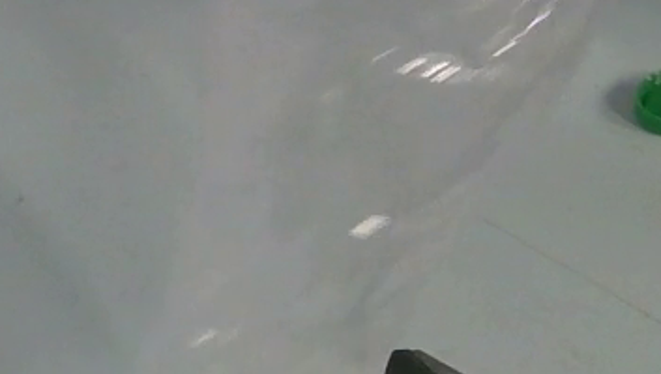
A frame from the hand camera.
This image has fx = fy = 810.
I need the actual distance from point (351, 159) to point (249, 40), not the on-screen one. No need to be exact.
11 cm
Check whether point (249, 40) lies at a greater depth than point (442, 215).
yes
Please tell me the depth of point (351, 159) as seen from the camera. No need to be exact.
42 cm
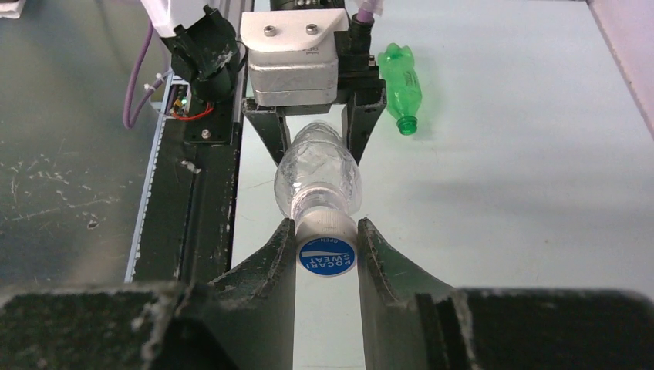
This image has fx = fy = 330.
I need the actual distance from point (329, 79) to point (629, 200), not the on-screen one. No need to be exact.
60 cm
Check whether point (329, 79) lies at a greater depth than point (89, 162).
no
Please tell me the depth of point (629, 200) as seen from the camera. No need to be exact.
52 cm
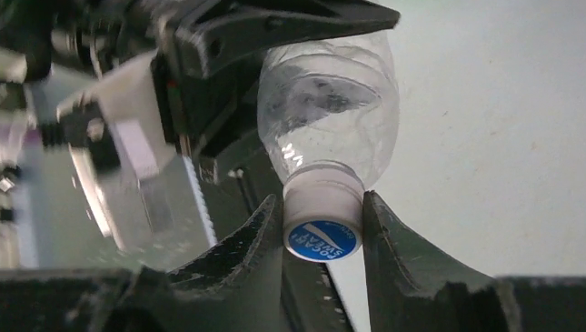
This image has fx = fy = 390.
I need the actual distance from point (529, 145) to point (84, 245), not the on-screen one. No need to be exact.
63 cm
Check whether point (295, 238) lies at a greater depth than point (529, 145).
no
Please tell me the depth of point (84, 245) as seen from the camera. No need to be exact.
63 cm
